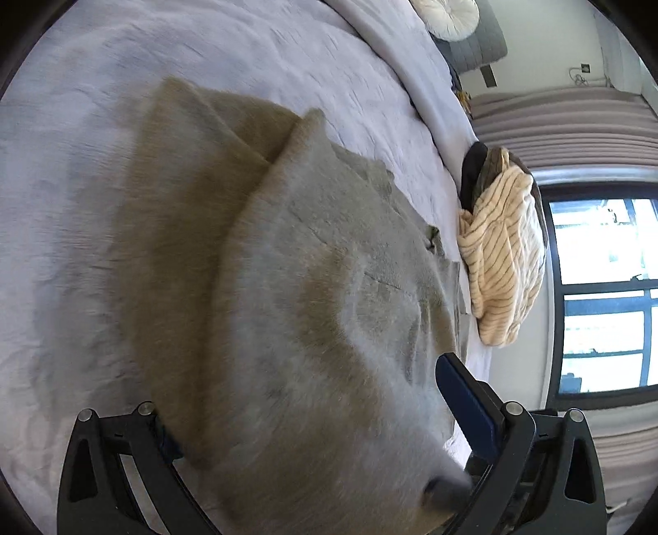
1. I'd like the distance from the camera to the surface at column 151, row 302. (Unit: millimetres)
75
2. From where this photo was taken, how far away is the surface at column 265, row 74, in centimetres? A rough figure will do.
12
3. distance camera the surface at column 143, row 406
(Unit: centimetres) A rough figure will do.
6
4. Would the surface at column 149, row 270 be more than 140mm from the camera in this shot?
no
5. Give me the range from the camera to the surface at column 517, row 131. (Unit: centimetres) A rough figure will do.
107
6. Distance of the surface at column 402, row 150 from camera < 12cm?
no
